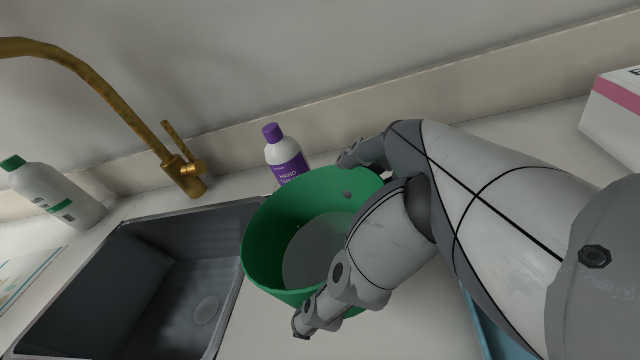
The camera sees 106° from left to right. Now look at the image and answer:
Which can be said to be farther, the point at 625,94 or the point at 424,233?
the point at 625,94

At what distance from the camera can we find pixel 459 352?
0.628ft

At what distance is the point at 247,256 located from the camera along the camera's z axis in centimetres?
17.6

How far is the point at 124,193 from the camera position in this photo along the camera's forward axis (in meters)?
0.622

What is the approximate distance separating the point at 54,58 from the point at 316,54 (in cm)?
34.7

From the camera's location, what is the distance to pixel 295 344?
235 millimetres

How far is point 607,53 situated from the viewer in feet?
1.026

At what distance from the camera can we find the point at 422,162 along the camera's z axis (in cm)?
8.8

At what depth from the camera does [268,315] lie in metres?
0.266

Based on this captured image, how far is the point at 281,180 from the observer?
342 mm

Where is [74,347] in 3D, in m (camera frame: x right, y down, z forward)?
(-0.424, 0.289, 0.420)

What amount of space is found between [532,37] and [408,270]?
1.312ft

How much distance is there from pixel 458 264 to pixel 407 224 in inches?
0.80

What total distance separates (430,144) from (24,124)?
814 mm

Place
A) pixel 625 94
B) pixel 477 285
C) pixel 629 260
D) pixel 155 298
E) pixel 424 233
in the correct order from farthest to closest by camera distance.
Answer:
1. pixel 155 298
2. pixel 625 94
3. pixel 424 233
4. pixel 477 285
5. pixel 629 260

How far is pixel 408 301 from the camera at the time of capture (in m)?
0.230

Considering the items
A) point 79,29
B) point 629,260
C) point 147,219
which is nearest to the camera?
point 629,260

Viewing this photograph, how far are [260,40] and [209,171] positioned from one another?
0.980ft

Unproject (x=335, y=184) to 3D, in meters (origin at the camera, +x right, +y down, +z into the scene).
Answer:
(0.014, 0.004, 0.222)

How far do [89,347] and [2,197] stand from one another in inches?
24.06

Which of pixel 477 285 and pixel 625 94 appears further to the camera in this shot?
pixel 625 94

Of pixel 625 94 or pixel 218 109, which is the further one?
pixel 218 109

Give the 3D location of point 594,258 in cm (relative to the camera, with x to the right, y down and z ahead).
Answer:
(4.4, 1.3, 3.9)
